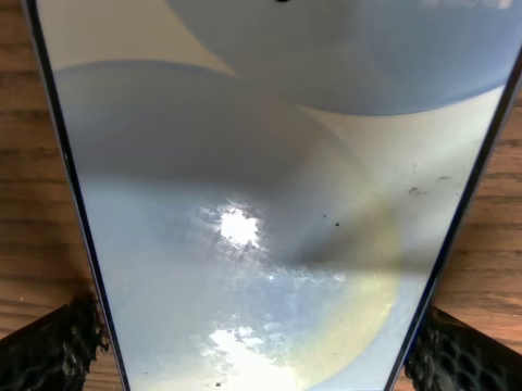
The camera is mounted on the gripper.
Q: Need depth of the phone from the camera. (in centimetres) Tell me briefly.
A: Depth: 6.3cm.
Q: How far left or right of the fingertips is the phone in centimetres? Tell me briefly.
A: Close to 0.5cm right.
